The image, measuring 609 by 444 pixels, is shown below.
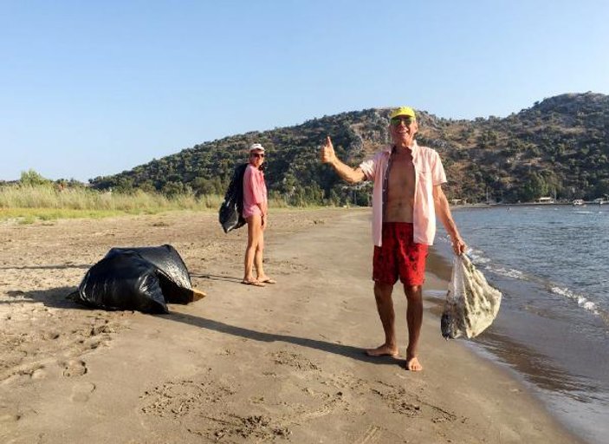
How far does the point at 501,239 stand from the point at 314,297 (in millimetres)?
13375

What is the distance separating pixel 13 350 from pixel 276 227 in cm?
1452

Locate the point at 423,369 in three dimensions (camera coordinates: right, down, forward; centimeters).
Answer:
(91, 113, 385)

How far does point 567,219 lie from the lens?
103 ft

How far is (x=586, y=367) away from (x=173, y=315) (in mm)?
3721

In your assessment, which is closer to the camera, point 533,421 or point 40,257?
point 533,421

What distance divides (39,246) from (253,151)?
5.80 m

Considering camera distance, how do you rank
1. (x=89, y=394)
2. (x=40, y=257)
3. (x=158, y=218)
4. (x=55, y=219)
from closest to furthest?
(x=89, y=394) < (x=40, y=257) < (x=55, y=219) < (x=158, y=218)

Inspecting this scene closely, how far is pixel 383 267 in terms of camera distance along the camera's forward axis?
3959 millimetres

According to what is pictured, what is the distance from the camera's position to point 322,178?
69.5 meters

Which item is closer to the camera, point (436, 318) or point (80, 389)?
point (80, 389)

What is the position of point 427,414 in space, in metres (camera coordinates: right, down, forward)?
(0.74, 1.15, 3.01)

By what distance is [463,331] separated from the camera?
3.99 metres

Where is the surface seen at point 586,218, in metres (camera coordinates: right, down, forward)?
(18.67, -0.26, 33.25)

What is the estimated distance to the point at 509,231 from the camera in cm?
2220

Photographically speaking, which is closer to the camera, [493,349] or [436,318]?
[493,349]

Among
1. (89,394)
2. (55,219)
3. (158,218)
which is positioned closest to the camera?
(89,394)

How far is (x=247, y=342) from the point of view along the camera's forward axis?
4.14 meters

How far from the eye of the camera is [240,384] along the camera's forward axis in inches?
127

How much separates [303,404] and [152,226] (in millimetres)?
14094

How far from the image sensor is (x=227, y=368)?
11.5 feet

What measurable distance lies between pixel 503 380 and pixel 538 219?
104ft

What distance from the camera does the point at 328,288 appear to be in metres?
6.82
